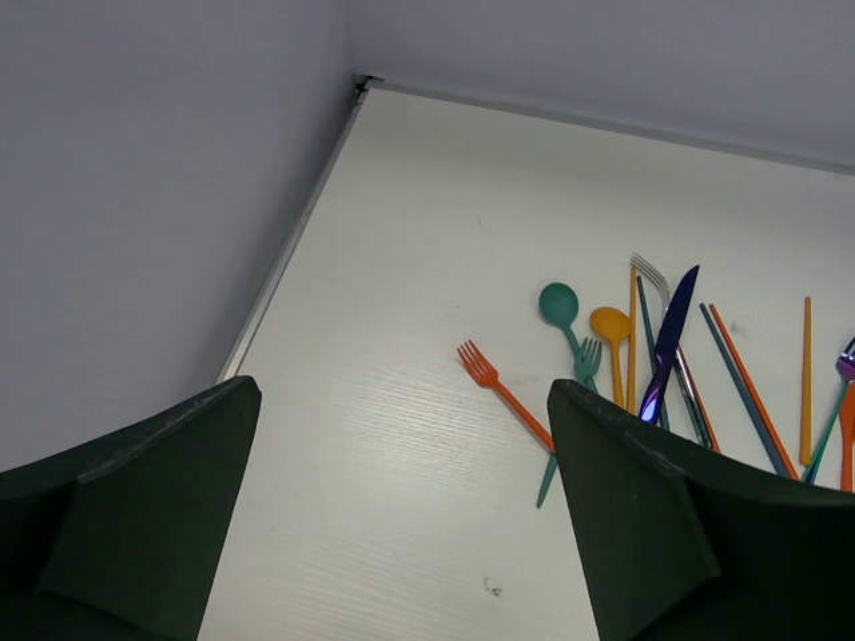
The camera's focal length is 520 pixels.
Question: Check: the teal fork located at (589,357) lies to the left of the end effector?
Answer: nope

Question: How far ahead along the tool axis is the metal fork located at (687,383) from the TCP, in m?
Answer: 0.191 m

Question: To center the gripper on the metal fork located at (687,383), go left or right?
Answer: right

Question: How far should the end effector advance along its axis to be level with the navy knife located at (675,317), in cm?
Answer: 25.6 cm

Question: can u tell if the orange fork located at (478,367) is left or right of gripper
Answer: right

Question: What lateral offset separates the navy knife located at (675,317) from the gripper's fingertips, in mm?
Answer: 255 mm to the right

